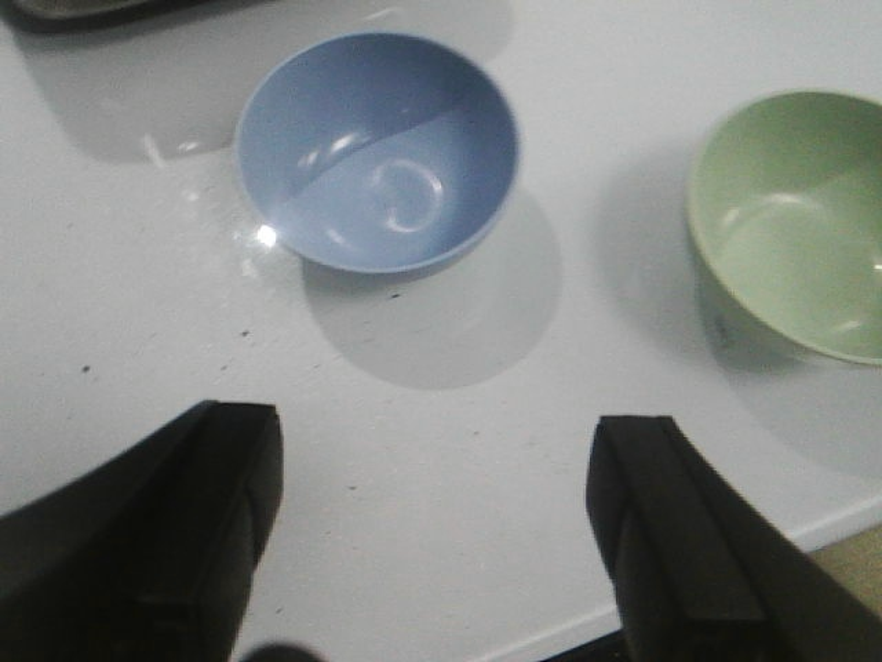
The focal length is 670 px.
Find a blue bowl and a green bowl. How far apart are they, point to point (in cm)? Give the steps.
Blue bowl: at (378, 141), depth ≈ 37.5 cm
Green bowl: at (786, 182), depth ≈ 35.4 cm
Offset in the image plane ≈ 21.6 cm
Depth offset = 37.5 − 35.4 = 2.1 cm
Distance = √(offset in the image plane² + depth offset²) = √(21.6² + 2.1²) = 21.7 cm
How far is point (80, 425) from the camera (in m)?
0.329
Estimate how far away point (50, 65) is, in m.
0.415
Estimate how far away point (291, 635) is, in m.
0.293
